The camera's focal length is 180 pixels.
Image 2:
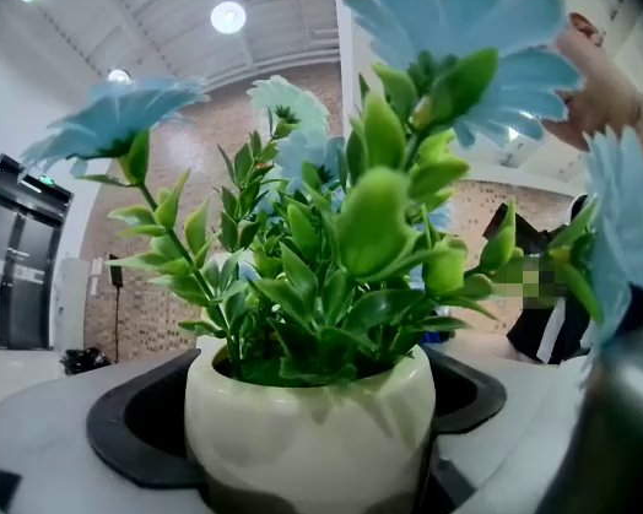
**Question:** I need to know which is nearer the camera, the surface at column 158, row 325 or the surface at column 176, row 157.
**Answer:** surface at column 158, row 325

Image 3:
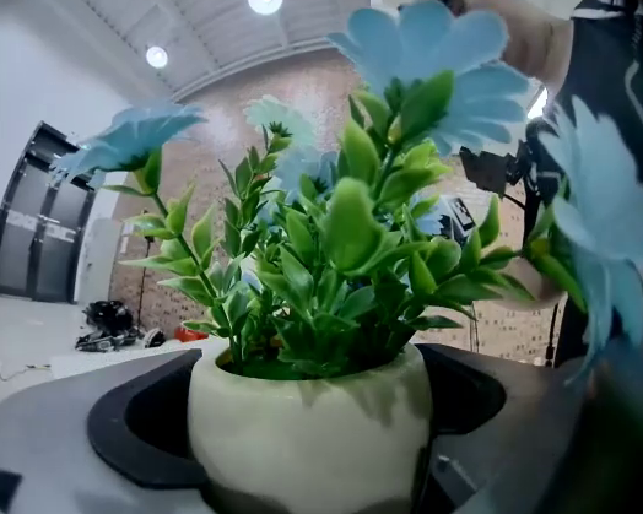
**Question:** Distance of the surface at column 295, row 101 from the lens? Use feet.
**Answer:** 7.3

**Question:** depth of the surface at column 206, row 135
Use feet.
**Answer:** 7.9

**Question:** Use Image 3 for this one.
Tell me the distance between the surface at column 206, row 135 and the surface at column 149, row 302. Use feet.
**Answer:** 9.0

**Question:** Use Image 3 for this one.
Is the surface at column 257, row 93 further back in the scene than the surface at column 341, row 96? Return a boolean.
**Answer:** true

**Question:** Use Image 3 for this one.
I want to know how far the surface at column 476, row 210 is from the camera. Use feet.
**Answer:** 4.9

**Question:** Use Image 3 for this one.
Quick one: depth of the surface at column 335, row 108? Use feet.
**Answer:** 6.7

